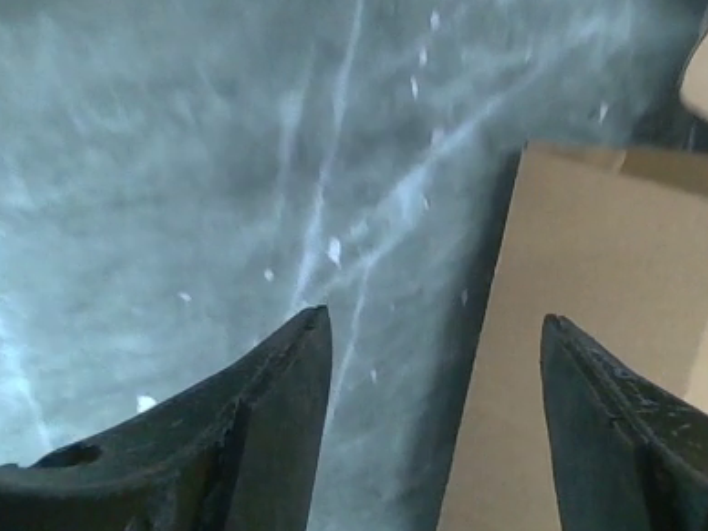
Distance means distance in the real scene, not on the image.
Input: The spot at (329,196) is how far from the spot at (431,276)?
Output: The distance is about 4.4 centimetres.
Input: How far into the scene is the spot at (559,241), counting from the camera?
Output: Approximately 20.6 centimetres.
Input: Need depth of the spot at (221,340) from the camera.
Output: It's roughly 20.9 centimetres from the lens.
